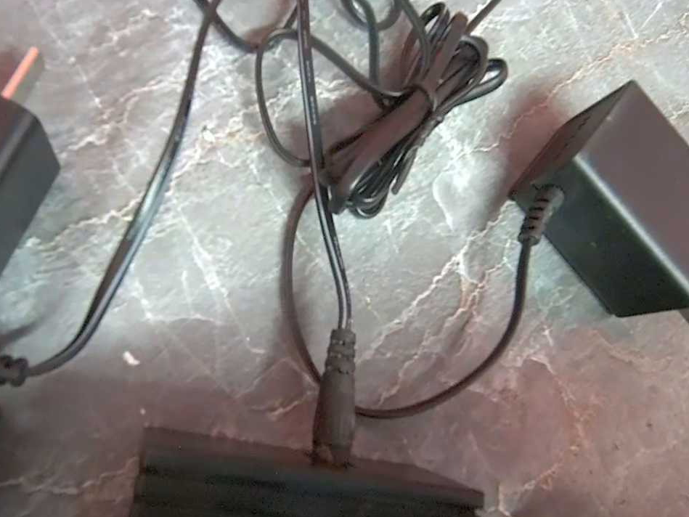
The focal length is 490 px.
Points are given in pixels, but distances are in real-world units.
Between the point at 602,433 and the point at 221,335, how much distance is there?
11.1 centimetres

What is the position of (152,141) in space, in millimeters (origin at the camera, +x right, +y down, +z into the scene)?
(-48, -26, 117)

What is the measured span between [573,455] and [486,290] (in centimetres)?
4.9

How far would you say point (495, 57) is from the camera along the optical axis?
16.3 centimetres

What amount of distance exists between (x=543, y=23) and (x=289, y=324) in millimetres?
130

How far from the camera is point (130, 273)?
108 mm

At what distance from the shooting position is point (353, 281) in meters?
0.128

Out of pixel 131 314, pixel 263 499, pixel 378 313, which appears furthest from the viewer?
pixel 378 313

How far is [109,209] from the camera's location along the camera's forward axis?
0.360 feet

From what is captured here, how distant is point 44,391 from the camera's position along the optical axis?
96 mm

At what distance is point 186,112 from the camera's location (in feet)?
0.397

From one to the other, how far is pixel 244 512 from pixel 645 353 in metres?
0.134

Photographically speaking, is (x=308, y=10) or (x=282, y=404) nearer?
(x=282, y=404)

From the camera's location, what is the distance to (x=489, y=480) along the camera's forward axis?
0.130m

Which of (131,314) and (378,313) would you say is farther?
(378,313)

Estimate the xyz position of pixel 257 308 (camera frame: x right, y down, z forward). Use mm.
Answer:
(-22, 12, 117)

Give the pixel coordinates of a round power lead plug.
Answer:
(334, 404)

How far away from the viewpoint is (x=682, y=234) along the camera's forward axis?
0.138 metres
